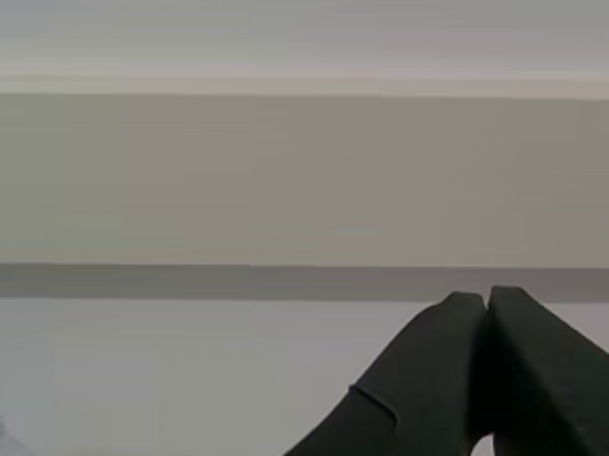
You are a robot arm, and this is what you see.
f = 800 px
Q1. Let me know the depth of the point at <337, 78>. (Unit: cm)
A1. About 40.3 cm from the camera.

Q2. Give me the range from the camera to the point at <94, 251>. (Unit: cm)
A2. Its depth is about 45.7 cm.

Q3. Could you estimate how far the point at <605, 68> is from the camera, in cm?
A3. Close to 38.7 cm.

